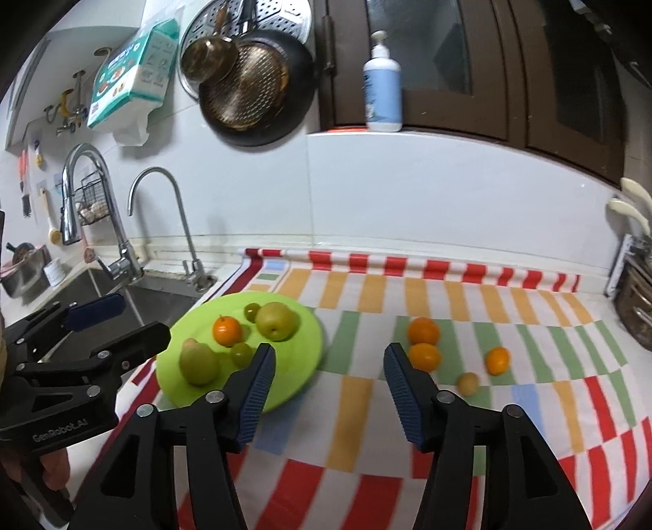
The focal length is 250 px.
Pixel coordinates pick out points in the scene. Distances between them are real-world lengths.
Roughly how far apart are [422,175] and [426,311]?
0.706 feet

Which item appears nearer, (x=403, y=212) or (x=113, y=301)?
(x=113, y=301)

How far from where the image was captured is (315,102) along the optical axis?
0.367 m

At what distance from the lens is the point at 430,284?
1.356 ft

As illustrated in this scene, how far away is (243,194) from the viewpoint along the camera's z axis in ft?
1.479

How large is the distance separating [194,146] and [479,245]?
0.588 m

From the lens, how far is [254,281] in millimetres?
454

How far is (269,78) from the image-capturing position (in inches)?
11.07

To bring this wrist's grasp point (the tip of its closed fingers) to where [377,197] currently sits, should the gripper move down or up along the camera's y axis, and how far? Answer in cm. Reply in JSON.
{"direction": "up", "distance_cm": 17.6}

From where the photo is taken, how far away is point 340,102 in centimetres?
38.0

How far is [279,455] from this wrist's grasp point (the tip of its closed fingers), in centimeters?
14.4

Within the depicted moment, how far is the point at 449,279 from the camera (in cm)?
41.7

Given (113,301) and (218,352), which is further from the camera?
(218,352)

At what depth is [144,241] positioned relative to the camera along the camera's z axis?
583 millimetres

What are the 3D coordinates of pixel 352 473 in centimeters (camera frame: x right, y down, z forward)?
(2.0, 16.7, 17.1)

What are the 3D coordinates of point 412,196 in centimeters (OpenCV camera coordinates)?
(13.7, -13.9, 38.4)

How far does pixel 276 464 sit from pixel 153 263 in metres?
0.622

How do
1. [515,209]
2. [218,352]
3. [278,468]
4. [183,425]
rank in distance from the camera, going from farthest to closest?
1. [515,209]
2. [218,352]
3. [278,468]
4. [183,425]

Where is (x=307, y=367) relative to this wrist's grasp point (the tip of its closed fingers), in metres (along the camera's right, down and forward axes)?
(-0.024, 0.057, 0.130)

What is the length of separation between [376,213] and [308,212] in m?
0.122

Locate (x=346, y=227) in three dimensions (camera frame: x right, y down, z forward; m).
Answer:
(0.030, -0.095, 0.442)

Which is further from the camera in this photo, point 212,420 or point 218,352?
point 218,352

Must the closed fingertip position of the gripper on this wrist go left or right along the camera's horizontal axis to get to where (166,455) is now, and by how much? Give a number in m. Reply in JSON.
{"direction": "left", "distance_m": 0.054}

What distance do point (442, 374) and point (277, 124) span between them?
425mm

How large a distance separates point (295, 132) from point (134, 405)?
18.53 inches

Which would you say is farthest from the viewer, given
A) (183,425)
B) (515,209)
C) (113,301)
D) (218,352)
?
(515,209)

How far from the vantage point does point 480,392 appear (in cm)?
22.5
